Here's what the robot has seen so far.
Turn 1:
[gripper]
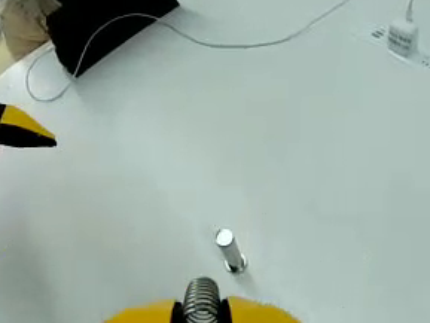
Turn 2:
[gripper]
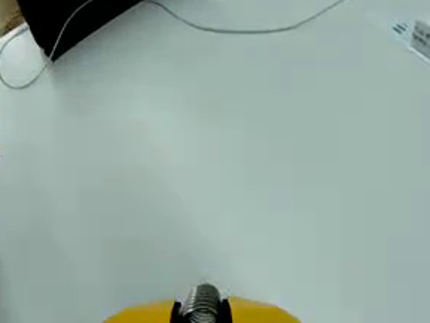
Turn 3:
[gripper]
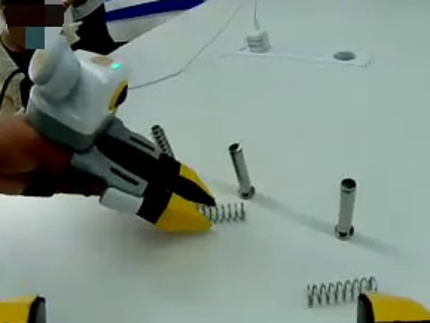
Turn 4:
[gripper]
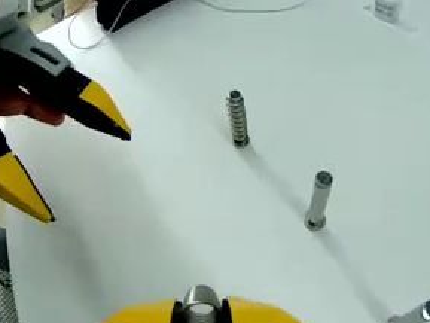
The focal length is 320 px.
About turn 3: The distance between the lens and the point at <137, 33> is one hundred forty inches.
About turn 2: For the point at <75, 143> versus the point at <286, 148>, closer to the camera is the point at <286, 148>.
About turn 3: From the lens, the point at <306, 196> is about eleven inches away.
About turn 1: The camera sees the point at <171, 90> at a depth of fifteen inches.
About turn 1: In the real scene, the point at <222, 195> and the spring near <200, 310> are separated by seven inches, point to point.
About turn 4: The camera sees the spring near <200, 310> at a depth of four inches.
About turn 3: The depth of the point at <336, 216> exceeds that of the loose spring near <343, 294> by two inches.
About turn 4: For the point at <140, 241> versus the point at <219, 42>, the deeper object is the point at <219, 42>.
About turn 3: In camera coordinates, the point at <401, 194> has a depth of ten inches.
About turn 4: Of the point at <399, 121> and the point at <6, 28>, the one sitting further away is the point at <399, 121>.
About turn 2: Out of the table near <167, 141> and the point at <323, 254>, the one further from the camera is the table near <167, 141>.
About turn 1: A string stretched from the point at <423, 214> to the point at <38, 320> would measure fourteen inches.
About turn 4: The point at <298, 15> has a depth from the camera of seventeen inches.
